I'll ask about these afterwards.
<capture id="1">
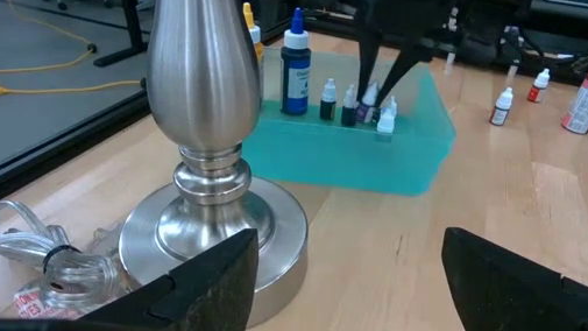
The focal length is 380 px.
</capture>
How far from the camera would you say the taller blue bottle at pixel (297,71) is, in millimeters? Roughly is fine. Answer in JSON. {"value_mm": 436}
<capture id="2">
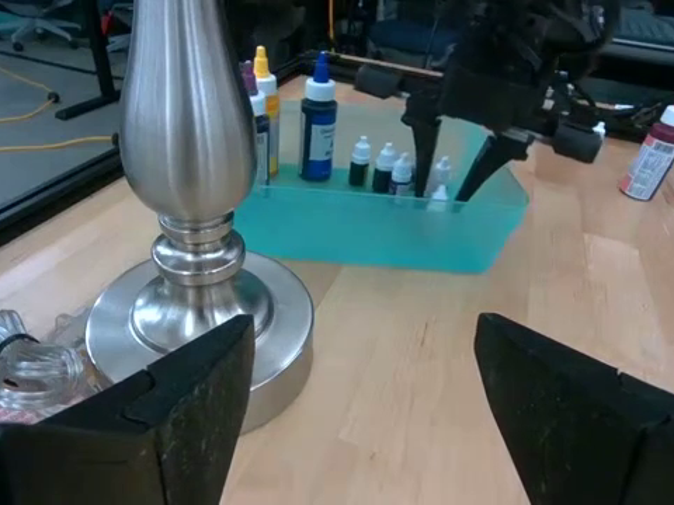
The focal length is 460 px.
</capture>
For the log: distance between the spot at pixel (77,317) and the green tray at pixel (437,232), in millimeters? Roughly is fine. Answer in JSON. {"value_mm": 247}
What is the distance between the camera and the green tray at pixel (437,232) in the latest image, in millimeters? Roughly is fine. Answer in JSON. {"value_mm": 333}
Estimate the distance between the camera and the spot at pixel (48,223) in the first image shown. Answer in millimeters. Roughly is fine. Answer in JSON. {"value_mm": 307}
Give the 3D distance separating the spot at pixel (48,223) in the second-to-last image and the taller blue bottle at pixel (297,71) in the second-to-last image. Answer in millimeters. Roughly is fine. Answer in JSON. {"value_mm": 281}
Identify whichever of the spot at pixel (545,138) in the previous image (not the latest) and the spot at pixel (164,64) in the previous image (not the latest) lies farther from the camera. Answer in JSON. {"value": "spot at pixel (545,138) in the previous image (not the latest)"}
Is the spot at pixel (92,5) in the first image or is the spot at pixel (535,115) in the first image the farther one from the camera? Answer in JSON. {"value": "spot at pixel (92,5) in the first image"}
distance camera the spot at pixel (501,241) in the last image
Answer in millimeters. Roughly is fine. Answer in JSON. {"value_mm": 339}
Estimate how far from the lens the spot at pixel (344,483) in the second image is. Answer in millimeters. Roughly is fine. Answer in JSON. {"value_mm": 222}
